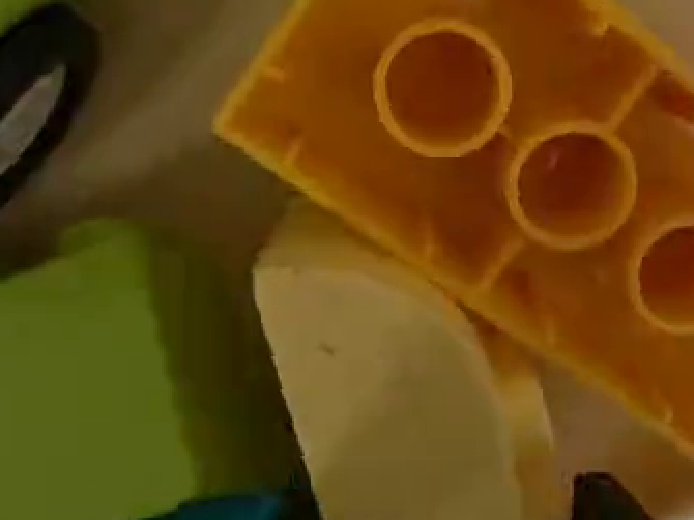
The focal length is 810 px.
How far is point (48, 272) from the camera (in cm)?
8.6
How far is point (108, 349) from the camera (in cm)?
8.4
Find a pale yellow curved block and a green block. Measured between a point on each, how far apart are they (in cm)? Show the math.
Pale yellow curved block: pixel (382, 359), depth ≈ 7.9 cm
Green block: pixel (92, 394), depth ≈ 8.3 cm
Offset across the image ≈ 3.1 cm
Depth offset = 8.3 − 7.9 = 0.4 cm
Total distance = √(offset across the image² + depth offset²) = √(3.1² + 0.4²) = 3.1 cm
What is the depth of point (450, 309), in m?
0.080
